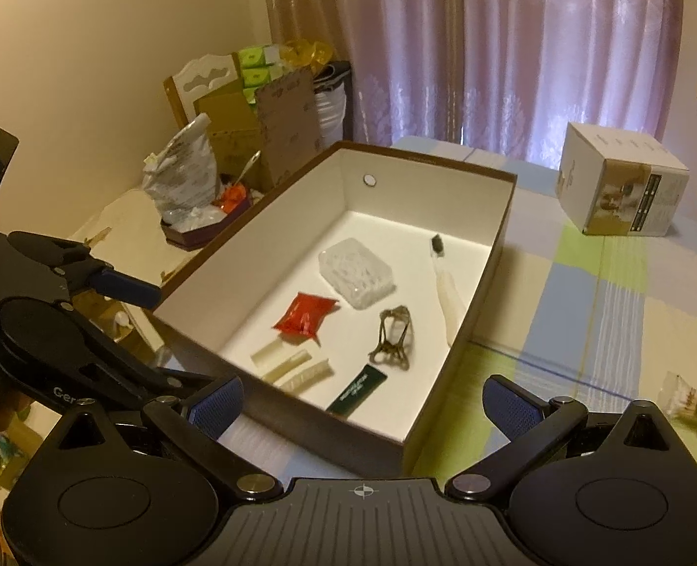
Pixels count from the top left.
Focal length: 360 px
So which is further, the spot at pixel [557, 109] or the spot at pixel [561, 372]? the spot at pixel [557, 109]
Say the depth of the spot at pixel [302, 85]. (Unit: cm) 116.6 centimeters
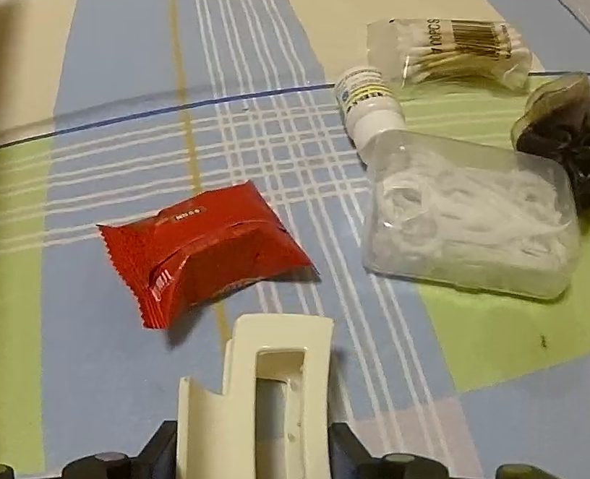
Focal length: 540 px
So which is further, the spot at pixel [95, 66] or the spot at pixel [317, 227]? the spot at pixel [95, 66]
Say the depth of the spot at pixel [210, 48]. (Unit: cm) 29.7 centimeters
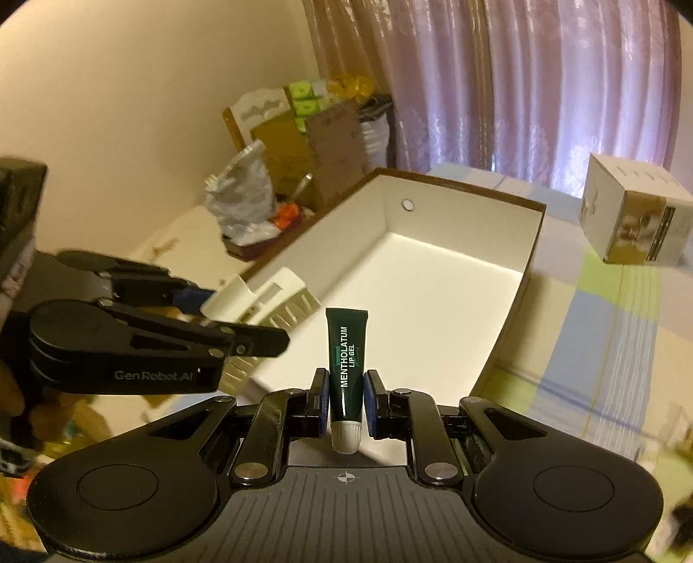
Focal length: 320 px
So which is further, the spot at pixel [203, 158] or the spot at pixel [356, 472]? the spot at pixel [203, 158]
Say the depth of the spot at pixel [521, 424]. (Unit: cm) 7.0 centimeters
